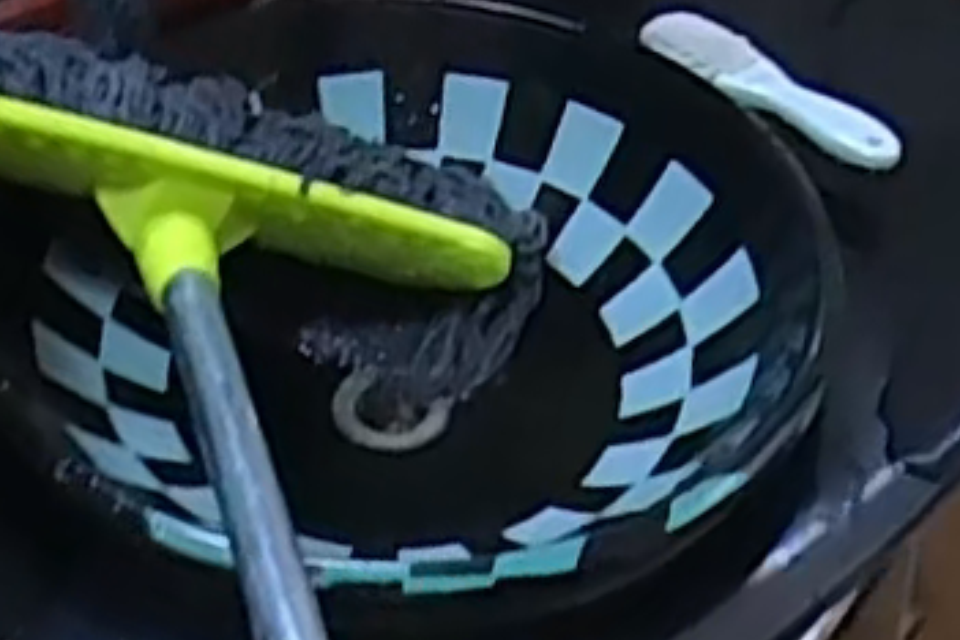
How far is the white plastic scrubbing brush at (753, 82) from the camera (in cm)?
81.9
